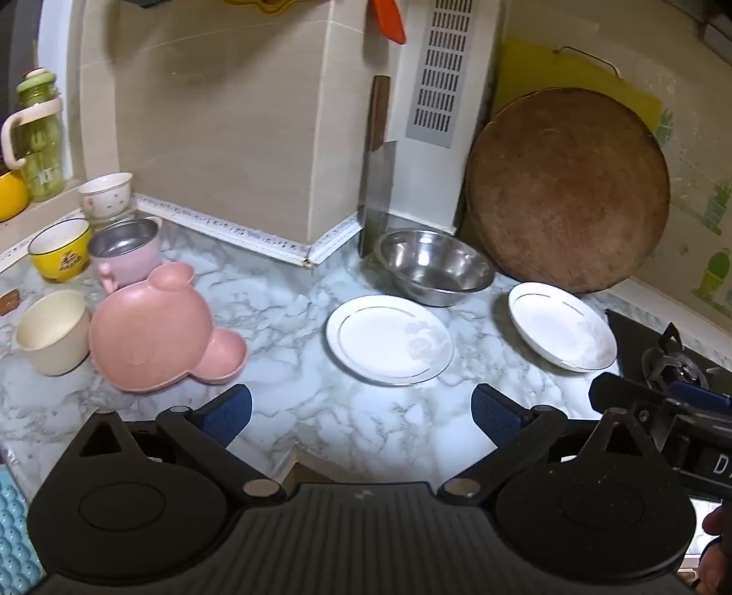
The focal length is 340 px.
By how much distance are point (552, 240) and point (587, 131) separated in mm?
203

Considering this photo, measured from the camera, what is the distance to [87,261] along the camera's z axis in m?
0.451

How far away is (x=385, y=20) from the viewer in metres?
0.312

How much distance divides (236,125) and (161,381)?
0.326 meters

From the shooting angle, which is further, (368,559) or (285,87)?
(285,87)

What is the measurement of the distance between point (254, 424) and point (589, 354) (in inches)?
18.97

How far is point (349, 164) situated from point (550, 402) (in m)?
0.421

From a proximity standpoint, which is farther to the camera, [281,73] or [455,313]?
[455,313]

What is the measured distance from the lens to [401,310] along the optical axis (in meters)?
0.467

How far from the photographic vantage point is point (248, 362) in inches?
14.43

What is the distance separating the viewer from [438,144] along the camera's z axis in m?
0.524

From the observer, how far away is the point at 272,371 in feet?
1.188

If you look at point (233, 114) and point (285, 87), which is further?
point (233, 114)

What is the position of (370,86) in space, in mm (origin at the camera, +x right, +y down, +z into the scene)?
(12, -310, 416)

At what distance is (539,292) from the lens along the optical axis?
0.530 meters

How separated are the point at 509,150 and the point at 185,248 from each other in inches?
22.03

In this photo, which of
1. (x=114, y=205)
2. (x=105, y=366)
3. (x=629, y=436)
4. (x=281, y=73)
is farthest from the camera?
(x=114, y=205)

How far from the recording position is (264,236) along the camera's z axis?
46.3 centimetres

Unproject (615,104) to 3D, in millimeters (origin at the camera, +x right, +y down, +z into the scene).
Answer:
(388, -309, 347)

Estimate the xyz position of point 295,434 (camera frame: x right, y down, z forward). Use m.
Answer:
(-0.063, 0.122, 0.307)

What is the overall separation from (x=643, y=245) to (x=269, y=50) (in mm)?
652

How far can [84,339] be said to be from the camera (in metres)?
0.305

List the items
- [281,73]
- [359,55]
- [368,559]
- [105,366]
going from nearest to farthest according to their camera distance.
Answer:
[368,559], [105,366], [281,73], [359,55]
